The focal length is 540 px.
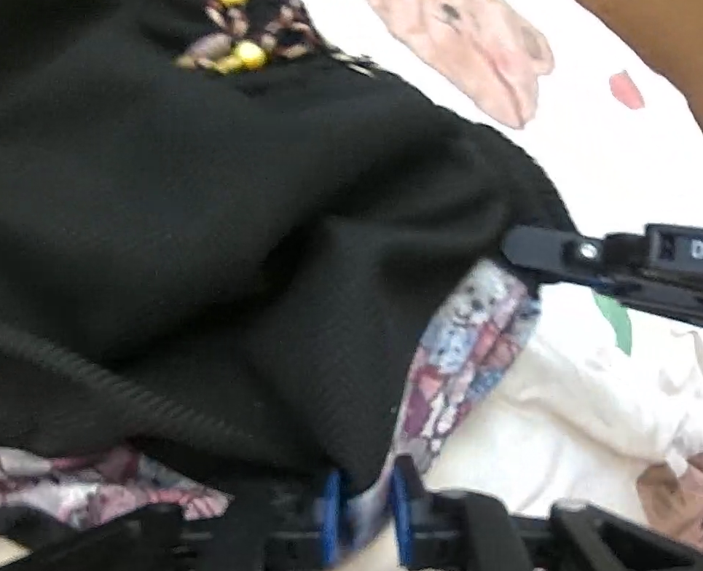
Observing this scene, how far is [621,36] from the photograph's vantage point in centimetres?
57.5

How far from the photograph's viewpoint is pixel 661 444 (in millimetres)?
328

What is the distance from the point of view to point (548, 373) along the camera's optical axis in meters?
0.29

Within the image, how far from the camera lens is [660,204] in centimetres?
45.4

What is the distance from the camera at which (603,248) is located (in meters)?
0.20

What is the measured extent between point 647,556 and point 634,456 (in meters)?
0.28

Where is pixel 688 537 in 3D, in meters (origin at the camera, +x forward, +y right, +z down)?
(0.323, 0.266, 0.191)

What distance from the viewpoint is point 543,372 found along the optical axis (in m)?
0.29

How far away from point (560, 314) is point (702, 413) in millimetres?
213

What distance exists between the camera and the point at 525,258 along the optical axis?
0.21 meters

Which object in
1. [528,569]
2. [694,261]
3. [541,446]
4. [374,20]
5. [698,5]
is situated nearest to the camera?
[528,569]

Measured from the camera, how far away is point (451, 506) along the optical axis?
0.10 meters

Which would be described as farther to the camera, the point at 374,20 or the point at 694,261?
the point at 374,20

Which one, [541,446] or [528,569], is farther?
[541,446]

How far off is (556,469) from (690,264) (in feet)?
0.50

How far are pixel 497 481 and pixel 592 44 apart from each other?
0.47m

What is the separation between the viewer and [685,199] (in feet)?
1.62

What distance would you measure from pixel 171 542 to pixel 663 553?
8.5cm

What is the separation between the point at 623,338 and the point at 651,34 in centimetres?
45.3

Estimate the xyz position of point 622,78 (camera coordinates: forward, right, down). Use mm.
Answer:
(503, 294, -235)

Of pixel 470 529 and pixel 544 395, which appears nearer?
pixel 470 529

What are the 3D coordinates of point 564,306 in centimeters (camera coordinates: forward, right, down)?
(32.5, 13.7, 1.2)

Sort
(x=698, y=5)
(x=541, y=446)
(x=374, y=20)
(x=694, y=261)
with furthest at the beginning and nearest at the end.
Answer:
(x=698, y=5)
(x=374, y=20)
(x=541, y=446)
(x=694, y=261)
